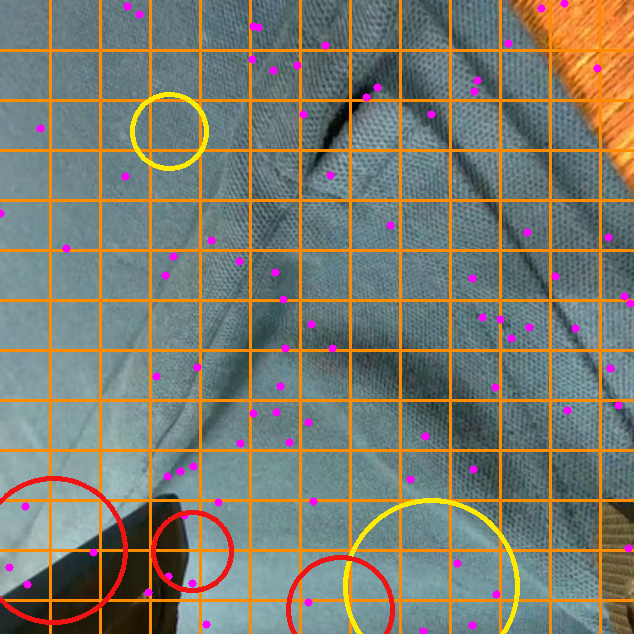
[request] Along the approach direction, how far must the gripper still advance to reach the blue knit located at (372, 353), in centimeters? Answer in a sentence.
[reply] The approach-axis offset between the TCP and the blue knit located at (372, 353) is 5.5cm.
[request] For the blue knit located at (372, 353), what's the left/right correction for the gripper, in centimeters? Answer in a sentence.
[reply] The off-center distance of the blue knit located at (372, 353) from the gripper centerline is 0.8cm to the left.
